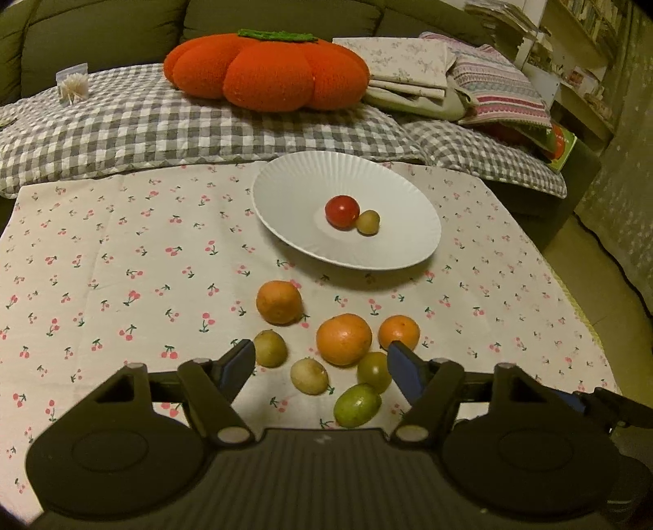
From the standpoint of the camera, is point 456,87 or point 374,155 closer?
point 374,155

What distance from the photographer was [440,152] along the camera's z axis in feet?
1.708

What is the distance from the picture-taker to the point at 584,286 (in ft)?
3.650

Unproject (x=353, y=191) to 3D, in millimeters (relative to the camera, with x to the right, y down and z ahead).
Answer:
(39, -107, 380)

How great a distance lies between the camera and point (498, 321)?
0.982 feet

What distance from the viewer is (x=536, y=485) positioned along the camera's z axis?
36mm

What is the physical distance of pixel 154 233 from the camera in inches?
11.24

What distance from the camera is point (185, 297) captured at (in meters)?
0.246

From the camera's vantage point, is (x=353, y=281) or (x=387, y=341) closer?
(x=387, y=341)

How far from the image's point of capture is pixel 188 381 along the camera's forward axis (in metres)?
0.083

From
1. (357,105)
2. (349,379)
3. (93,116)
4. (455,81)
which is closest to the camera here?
(349,379)

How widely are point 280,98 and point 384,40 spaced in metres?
0.493

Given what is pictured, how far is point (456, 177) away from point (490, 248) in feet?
0.540

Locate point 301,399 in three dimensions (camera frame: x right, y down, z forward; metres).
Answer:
(-0.016, 0.092, 0.210)

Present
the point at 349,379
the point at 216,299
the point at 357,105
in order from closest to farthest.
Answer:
the point at 349,379
the point at 216,299
the point at 357,105

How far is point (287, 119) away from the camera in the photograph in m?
0.421

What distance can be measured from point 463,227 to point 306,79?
31.1 centimetres

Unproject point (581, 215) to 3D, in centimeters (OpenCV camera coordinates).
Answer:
(189.1, -42.9, 158.8)

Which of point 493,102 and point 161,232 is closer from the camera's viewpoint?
point 161,232

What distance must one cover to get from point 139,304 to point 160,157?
0.225 meters

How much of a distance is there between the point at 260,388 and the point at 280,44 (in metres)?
0.463

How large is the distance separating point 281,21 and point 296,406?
92.7cm

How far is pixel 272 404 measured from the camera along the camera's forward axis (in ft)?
0.665
